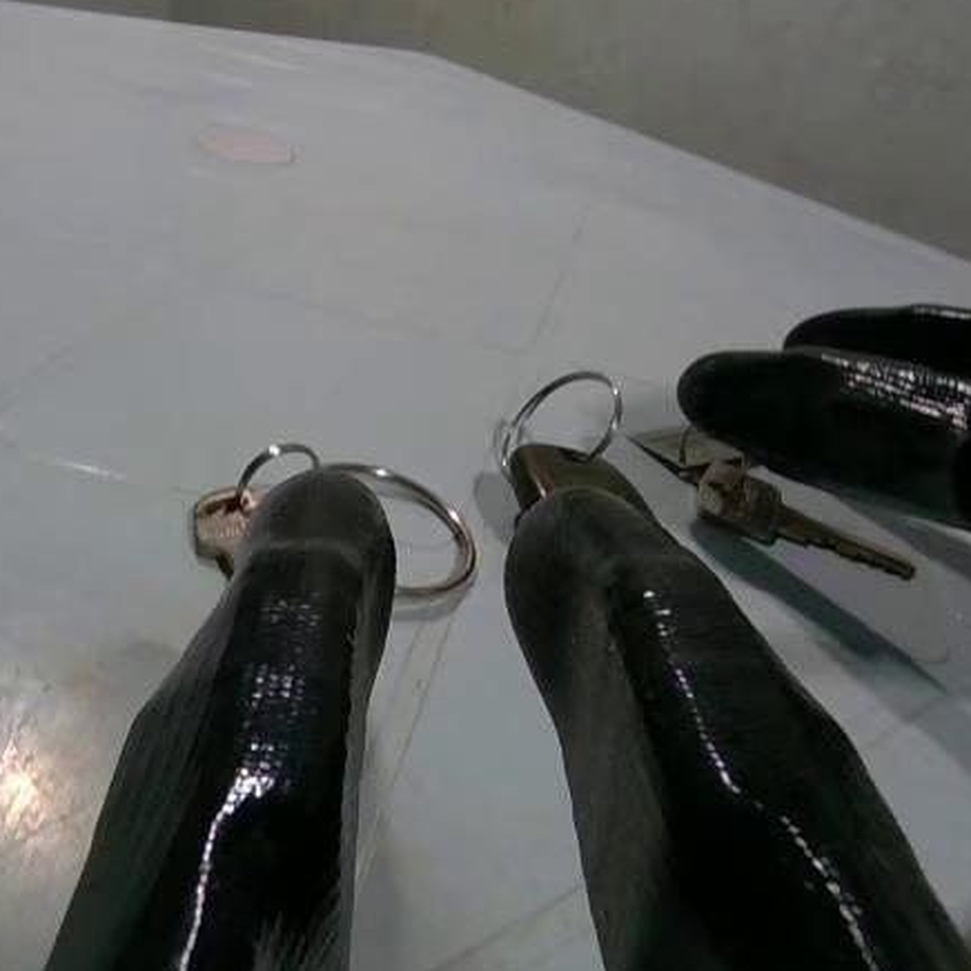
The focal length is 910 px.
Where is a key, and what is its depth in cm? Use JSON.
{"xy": [736, 502], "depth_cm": 21.4}
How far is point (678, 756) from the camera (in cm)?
6.2
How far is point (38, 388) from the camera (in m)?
0.21
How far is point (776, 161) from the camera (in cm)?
83.7
